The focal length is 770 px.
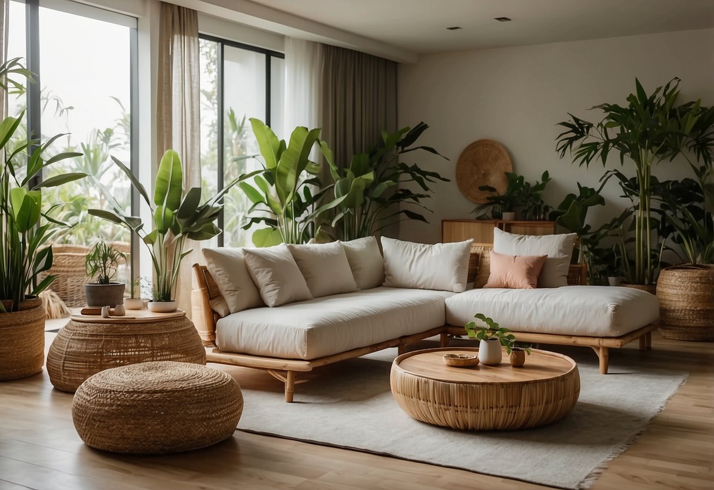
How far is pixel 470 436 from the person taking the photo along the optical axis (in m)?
3.45

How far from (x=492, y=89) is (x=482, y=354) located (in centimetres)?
470

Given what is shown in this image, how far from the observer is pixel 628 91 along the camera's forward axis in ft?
23.8

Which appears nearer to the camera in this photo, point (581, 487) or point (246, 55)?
point (581, 487)

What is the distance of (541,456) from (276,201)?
3985 mm

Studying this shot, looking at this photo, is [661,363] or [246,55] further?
[246,55]

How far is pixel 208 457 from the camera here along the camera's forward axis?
3.17 m

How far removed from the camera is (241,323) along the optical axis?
432 cm

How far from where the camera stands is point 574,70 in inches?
297

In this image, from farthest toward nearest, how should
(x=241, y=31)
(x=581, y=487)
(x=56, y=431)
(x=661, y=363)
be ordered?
(x=241, y=31)
(x=661, y=363)
(x=56, y=431)
(x=581, y=487)

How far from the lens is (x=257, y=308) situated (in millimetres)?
4637

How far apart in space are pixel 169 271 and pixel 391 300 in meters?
1.80

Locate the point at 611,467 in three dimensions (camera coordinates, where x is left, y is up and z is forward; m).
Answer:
(-1.00, -0.88, 3.03)

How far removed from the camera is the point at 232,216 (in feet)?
22.3

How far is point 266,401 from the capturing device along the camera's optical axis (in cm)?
410

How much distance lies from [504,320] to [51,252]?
291 cm

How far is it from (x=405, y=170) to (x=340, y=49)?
4.49 feet

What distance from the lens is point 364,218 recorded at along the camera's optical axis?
764 cm

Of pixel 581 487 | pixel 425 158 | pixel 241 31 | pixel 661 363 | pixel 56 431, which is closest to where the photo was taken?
pixel 581 487

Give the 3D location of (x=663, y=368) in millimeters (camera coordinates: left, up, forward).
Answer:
(-1980, -798, 4973)

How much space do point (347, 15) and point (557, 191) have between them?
109 inches

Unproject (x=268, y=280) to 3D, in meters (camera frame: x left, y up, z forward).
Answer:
(0.54, -0.21, 4.67)

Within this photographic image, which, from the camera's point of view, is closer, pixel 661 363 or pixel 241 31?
pixel 661 363
